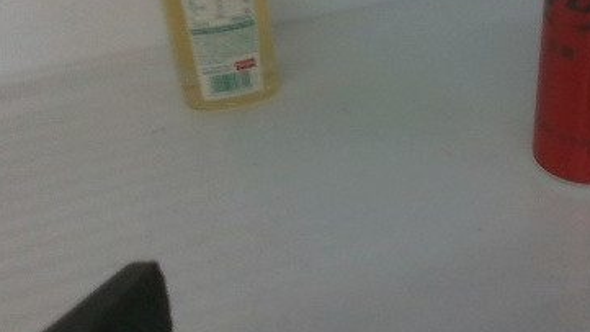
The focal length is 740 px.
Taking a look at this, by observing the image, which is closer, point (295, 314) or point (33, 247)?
point (295, 314)

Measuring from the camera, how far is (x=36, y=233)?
0.407 meters

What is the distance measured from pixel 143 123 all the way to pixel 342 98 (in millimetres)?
130

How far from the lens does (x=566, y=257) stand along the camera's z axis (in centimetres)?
33.8

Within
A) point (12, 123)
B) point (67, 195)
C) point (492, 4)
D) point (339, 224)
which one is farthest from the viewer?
point (492, 4)

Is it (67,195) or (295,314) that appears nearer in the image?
(295,314)

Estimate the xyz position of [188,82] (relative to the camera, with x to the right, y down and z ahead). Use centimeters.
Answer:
(-6.6, -5.2, 46.8)

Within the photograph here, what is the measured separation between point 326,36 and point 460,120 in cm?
16.2

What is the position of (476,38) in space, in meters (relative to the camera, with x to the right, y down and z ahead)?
(0.137, -0.097, 0.548)

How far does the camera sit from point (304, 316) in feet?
1.082

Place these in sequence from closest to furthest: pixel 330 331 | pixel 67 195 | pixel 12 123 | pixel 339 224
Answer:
pixel 330 331 < pixel 339 224 < pixel 67 195 < pixel 12 123

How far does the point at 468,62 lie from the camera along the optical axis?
0.518 metres

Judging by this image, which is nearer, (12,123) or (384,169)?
(384,169)

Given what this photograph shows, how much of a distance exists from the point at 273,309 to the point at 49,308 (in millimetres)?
103

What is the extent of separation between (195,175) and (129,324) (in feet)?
1.085

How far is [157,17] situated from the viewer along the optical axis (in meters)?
0.555

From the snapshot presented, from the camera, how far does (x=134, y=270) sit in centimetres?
11.6

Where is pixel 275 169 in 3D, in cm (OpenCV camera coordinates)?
(-1.1, 0.2, 43.2)

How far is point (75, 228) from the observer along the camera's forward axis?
406mm

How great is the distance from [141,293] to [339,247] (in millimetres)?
259

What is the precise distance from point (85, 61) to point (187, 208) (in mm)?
204

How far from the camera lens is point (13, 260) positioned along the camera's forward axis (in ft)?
1.277

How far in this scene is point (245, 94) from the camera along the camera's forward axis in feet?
1.567
